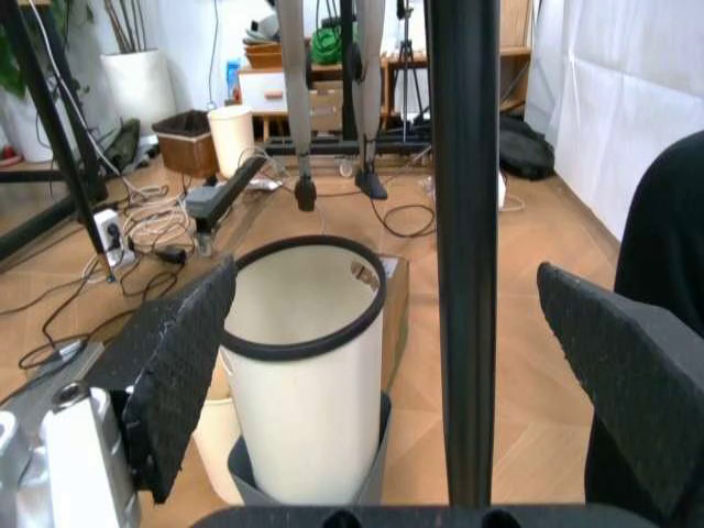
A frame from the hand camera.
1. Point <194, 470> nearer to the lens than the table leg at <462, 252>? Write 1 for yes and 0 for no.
0
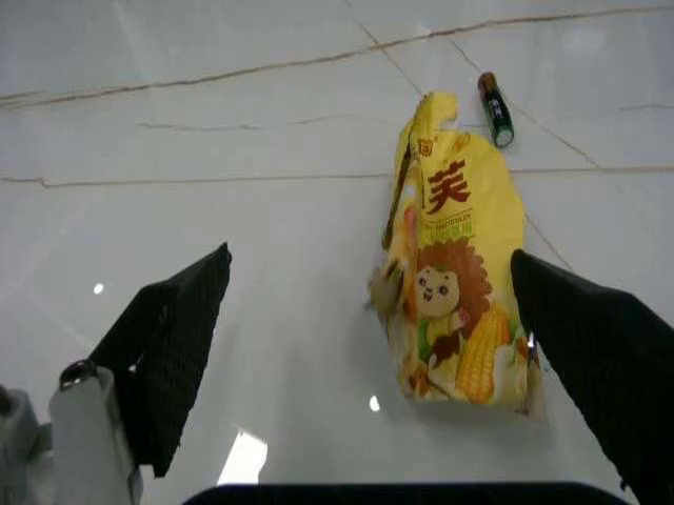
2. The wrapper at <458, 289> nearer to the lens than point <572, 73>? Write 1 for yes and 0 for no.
1
